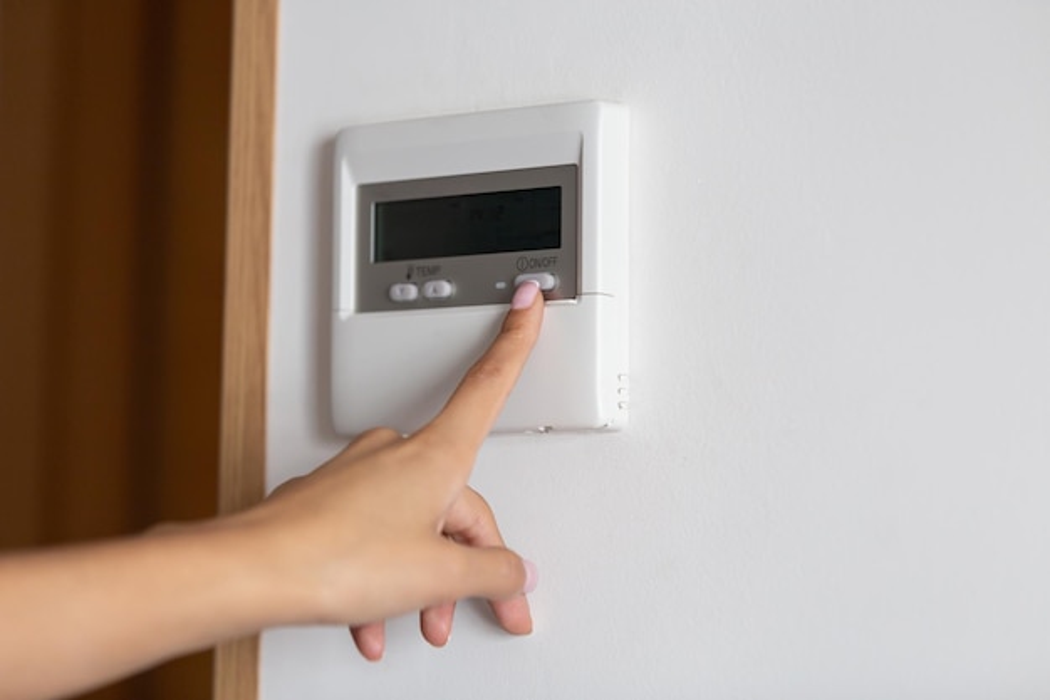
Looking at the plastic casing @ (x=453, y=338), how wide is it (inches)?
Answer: 4.5 inches
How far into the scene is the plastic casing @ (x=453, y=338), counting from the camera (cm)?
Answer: 77.6 centimetres
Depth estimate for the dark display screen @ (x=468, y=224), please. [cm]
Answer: 77.9 centimetres
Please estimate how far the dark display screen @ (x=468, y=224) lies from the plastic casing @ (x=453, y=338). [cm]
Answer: 4.3 centimetres
